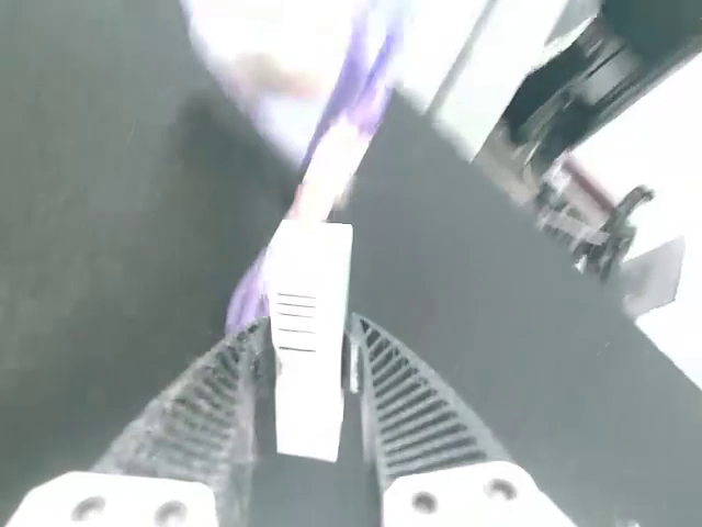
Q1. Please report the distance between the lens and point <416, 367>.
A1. roughly 11.2 centimeters

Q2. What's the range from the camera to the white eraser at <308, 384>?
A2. roughly 13.1 centimeters

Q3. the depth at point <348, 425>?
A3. roughly 28.5 centimeters

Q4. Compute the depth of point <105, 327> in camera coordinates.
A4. roughly 27.1 centimeters

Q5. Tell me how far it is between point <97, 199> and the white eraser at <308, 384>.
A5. roughly 22.7 centimeters

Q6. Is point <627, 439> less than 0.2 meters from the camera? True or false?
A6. false

